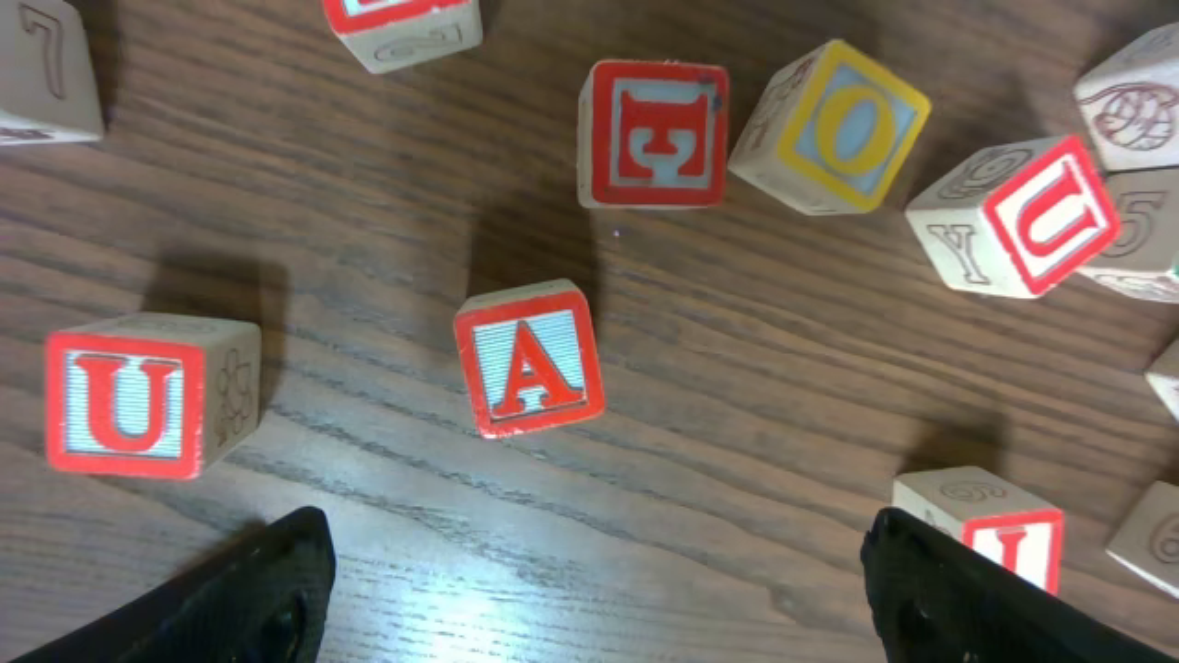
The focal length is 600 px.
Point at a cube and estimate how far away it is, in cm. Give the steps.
Location: (525, 325)
Edge pixels: (465, 372), (595, 346)
Apparent span = √((595 - 465)² + (372 - 346)²) = 133 px
Actual span ≈ 2.9 cm
Distance = focal length · actual span / apparent span = 600 · 2.9 / 133 = 13.1 cm
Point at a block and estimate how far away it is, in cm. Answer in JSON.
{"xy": [153, 374], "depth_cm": 12.3}
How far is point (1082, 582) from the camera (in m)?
0.201
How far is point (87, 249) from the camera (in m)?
0.145
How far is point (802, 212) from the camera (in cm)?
16.7
